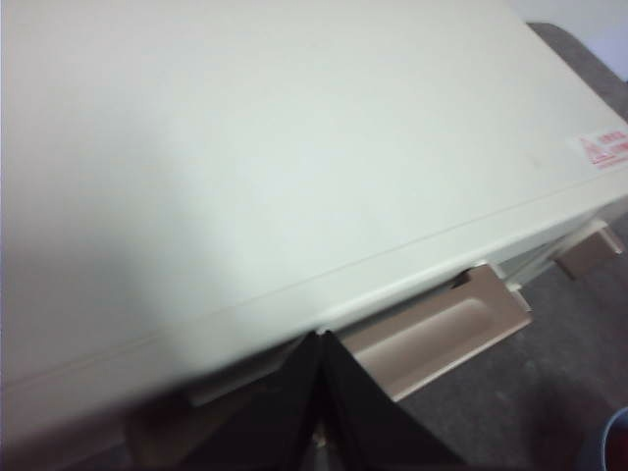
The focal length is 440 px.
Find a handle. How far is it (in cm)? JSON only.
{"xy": [443, 328], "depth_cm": 14.9}
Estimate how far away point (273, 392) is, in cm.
8.9
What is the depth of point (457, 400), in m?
0.356
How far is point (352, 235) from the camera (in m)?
0.143
